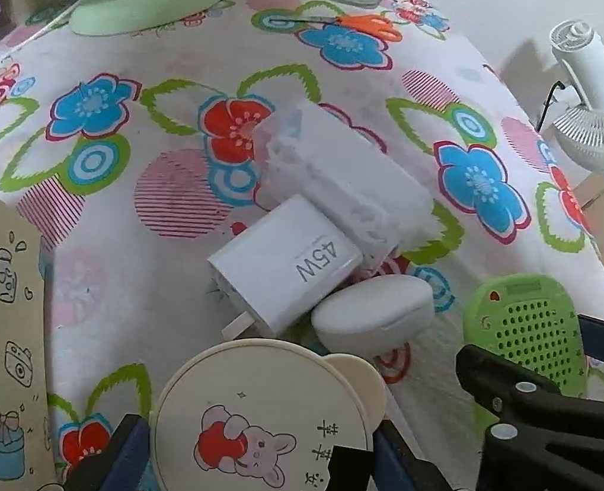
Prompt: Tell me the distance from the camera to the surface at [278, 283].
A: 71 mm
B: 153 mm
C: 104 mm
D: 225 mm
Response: B

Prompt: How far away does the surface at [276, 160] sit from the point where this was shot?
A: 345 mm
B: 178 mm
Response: B

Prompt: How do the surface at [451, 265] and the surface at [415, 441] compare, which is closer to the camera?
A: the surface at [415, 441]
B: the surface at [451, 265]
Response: A

